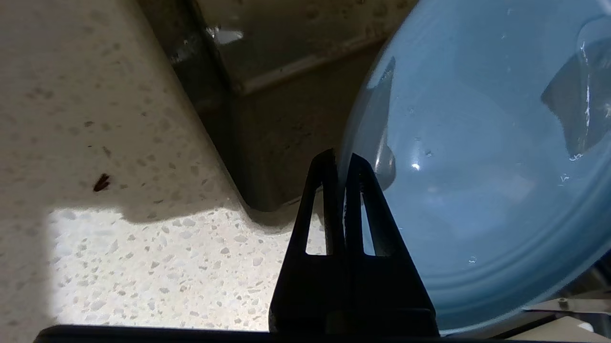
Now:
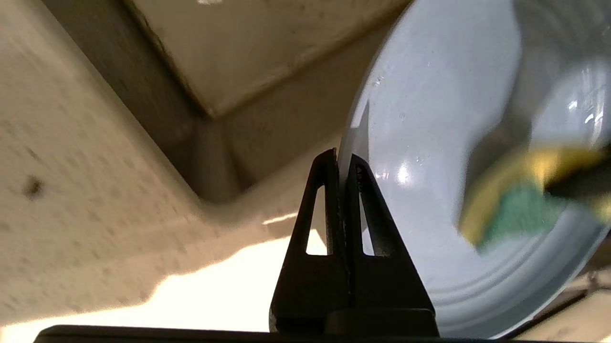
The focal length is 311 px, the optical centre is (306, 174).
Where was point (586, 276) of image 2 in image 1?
[556, 300]
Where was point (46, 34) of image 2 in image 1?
[142, 43]
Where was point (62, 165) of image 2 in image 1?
[133, 167]
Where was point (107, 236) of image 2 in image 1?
[162, 234]
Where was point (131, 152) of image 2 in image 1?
[199, 162]
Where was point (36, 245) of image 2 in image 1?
[97, 237]
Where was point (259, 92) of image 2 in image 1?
[290, 78]
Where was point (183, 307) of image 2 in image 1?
[217, 302]
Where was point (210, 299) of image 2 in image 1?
[242, 297]
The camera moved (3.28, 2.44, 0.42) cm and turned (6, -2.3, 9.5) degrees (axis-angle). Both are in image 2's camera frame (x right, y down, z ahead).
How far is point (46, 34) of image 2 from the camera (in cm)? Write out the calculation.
Same point in image 1: (142, 43)
Lens distortion: small
Without the rotation = (142, 43) rotated by (-6, 2.3, -9.5) degrees = (147, 108)
Shift in x = 147 − 46 = 101 px
Pixels from centre = 147 − 306 = -159 px
Depth = (focal length × move right − pixels from centre × move ahead) / shift = (311 × 3.28 − (-159) × 0.42) / 101 = (1020.08 − (-66.78)) / 101 = 1086.86 / 101 = 10.8 cm
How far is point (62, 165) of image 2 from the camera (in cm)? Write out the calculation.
Same point in image 1: (133, 167)
Lens distortion: small
Without the rotation = (133, 167) rotated by (-6, 2.3, -9.5) degrees = (152, 227)
Shift in x = 152 − 62 = 90 px
Pixels from centre = 152 − 306 = -154 px
Depth = (focal length × move right − pixels from centre × move ahead) / shift = (311 × 3.28 − (-154) × 0.42) / 90 = (1020.08 − (-64.68)) / 90 = 1084.76 / 90 = 12.1 cm
